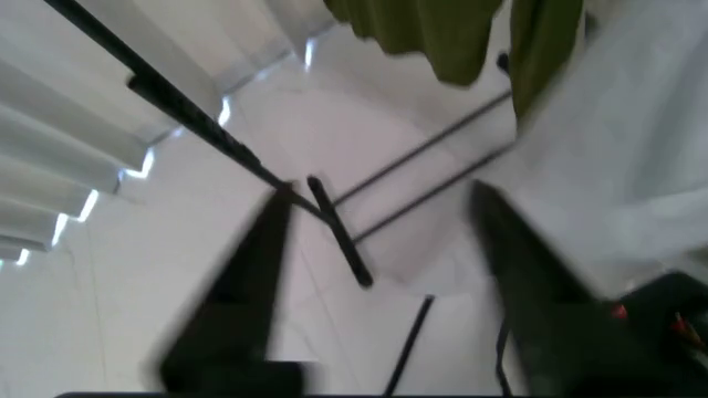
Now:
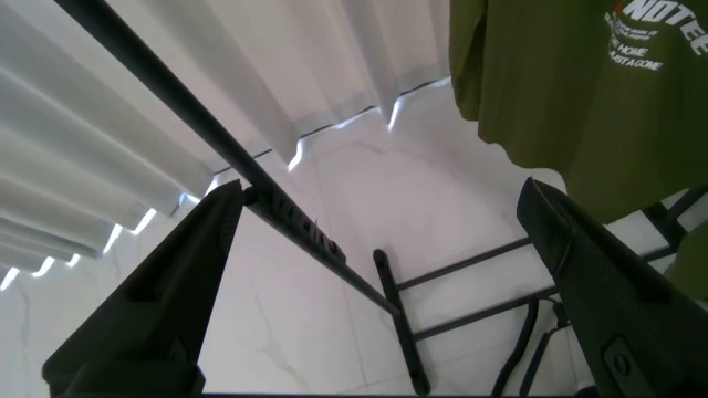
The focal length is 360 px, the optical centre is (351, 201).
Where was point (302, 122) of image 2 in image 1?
[222, 77]
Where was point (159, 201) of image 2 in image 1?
[99, 181]
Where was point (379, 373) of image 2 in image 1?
[327, 277]
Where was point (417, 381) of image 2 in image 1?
[360, 277]
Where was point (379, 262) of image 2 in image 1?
[313, 186]
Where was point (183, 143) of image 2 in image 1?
[107, 117]
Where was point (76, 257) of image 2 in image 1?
[25, 252]
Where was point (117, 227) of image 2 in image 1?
[62, 216]
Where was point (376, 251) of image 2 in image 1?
[310, 177]
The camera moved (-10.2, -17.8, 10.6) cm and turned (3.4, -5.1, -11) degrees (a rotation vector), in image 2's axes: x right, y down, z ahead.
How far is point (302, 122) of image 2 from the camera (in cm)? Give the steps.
Match in image 1: (222, 77)
Lens distortion: small
Without the rotation = (222, 77) rotated by (-3.4, 5.1, 11) degrees = (282, 85)
Parallax in y = 85 - 122 = -37 px
Pixels from centre = 85 - 201 = -116 px
Depth = (focal length * move down - pixels from centre * move ahead) / parallax = (360 * (-17.8) - (-116) * 10.6) / (-37) = (-6408 - (-1229.6)) / (-37) = -5178.4 / (-37) = 140.0 cm
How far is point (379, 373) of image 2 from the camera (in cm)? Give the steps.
Match in image 1: (327, 277)
Lens distortion: small
Without the rotation = (327, 277) rotated by (-3.4, 5.1, 11) degrees = (343, 296)
Parallax in y = 296 - 373 = -77 px
Pixels from centre = 296 - 201 = 95 px
Depth = (focal length * move down - pixels from centre * move ahead) / parallax = (360 * (-17.8) - 95 * 10.6) / (-77) = (-6408 - 1007) / (-77) = -7415 / (-77) = 96.3 cm
